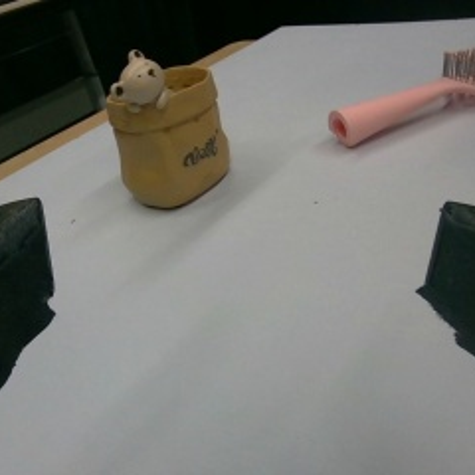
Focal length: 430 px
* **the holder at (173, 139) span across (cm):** 7
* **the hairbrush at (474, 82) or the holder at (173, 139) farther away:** hairbrush
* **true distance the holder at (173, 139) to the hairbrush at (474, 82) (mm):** 245
